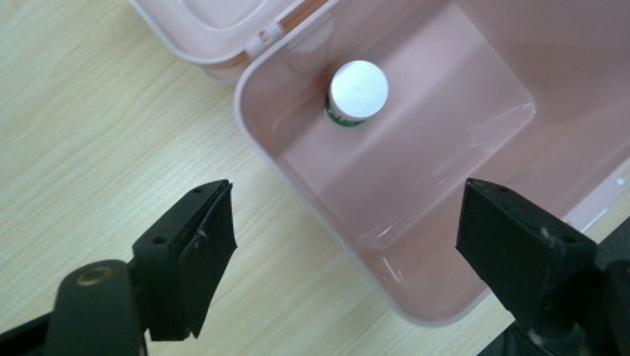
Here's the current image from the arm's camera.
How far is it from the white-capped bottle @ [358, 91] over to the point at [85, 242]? 254 mm
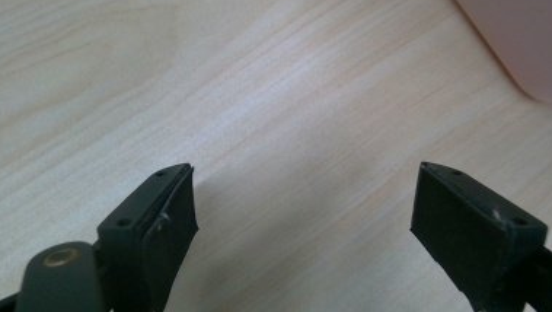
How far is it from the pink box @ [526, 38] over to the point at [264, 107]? 111 mm
